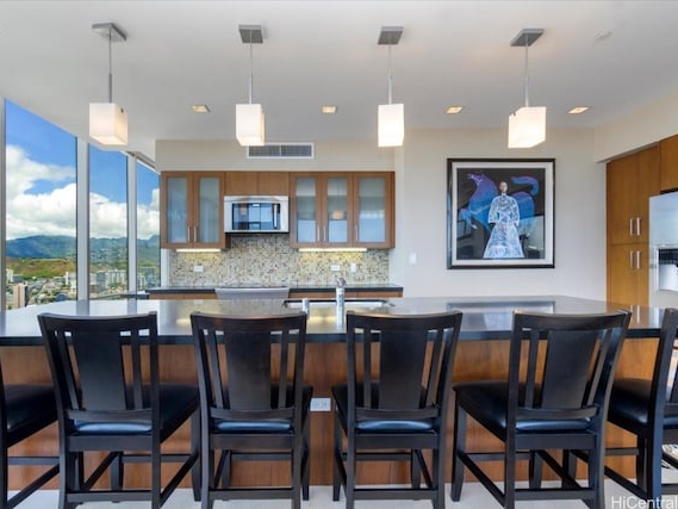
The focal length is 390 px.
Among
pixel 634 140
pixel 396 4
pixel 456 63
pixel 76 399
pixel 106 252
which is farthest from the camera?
pixel 106 252

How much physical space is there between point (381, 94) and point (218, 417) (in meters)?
2.81

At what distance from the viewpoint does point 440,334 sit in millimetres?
1415

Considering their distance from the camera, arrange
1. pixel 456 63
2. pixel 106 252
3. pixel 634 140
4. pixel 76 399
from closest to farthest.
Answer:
pixel 76 399, pixel 456 63, pixel 634 140, pixel 106 252

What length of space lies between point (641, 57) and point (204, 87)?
3226 mm

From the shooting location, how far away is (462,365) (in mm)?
2049

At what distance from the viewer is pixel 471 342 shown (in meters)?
2.04

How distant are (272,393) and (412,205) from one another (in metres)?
3.15

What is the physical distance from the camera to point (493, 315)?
2.03m

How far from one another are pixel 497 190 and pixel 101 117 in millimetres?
3755

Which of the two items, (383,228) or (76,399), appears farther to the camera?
(383,228)

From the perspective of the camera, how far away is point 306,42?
8.06 feet

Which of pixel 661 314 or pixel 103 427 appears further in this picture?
pixel 661 314

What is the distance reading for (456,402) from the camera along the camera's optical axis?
192 cm

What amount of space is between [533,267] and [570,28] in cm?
258

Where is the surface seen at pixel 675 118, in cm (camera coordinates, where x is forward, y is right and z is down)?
(339, 285, -115)

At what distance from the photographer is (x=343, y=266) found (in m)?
4.93

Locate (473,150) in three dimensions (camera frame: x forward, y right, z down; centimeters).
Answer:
(433, 148, -114)

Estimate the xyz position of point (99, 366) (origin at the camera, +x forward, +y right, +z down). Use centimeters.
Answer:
(138, -87, 40)

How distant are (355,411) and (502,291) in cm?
333

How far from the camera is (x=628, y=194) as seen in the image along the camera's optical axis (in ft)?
13.3

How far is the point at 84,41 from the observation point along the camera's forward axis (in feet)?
7.86

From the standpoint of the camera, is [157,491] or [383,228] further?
[383,228]
